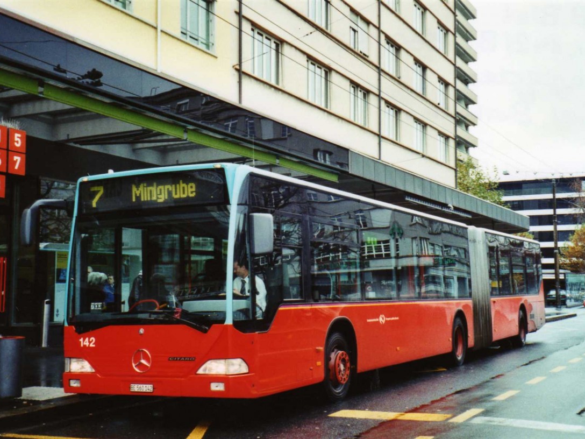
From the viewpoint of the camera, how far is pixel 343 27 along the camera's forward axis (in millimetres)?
27054

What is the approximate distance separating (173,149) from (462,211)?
16.1m

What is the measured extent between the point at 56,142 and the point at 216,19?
19.4 feet

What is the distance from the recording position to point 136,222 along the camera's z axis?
8.39m

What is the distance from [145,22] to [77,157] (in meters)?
3.31

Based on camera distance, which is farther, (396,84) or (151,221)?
(396,84)

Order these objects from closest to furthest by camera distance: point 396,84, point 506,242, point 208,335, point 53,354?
1. point 208,335
2. point 53,354
3. point 506,242
4. point 396,84

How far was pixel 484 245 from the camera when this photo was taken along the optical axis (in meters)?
17.1

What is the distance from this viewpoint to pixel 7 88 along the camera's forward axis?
36.2 ft

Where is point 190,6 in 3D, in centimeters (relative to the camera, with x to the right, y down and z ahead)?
(-247, -517, 1819)

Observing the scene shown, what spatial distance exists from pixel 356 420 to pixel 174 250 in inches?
110

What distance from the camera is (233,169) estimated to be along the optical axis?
26.6 feet

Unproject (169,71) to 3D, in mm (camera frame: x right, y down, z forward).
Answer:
(-2788, -3361, 17016)

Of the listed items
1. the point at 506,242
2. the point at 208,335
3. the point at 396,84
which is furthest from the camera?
the point at 396,84

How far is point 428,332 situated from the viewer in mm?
13317

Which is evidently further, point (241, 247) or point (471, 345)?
point (471, 345)

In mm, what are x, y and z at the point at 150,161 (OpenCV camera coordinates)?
(-3206, -1315, 16902)

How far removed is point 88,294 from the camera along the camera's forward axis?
27.9 feet

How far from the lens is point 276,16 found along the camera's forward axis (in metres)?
22.3

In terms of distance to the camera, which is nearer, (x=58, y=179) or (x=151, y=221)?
(x=151, y=221)

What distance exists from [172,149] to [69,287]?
840 cm

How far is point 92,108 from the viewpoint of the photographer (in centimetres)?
1180

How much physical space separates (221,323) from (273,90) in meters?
15.0
